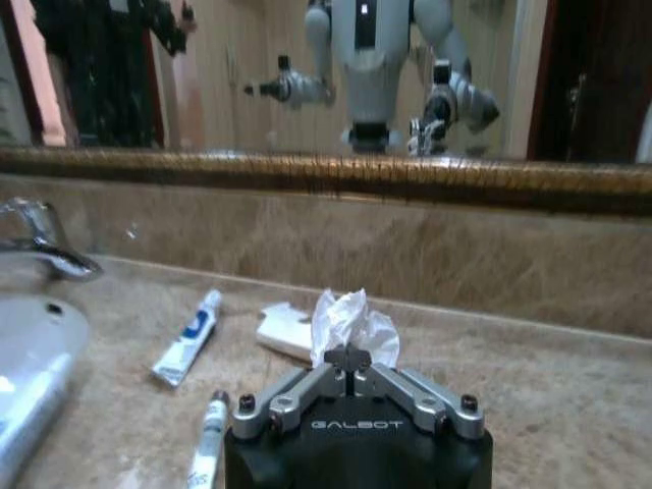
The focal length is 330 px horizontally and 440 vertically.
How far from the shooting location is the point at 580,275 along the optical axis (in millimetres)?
430

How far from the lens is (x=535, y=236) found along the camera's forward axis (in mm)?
435

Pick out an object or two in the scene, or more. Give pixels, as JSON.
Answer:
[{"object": "crumpled white wrapper", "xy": [351, 324]}]

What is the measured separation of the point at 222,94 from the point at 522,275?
198.9 centimetres

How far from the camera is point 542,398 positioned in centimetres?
37.4

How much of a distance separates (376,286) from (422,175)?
14.8cm

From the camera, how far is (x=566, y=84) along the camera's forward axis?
1.27 m

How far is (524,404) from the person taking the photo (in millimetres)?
369

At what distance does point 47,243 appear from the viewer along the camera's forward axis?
2.020ft

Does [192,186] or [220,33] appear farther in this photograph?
[220,33]

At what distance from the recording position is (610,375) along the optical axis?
39.6cm

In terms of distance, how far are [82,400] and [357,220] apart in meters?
0.40

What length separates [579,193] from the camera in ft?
1.33

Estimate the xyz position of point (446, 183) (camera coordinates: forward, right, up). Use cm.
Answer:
(44.4, 15.6, 6.8)

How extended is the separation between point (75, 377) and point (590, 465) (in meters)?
0.59

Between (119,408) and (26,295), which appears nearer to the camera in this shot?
(119,408)

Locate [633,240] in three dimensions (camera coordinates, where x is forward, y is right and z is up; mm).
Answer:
(404, 371, 10)
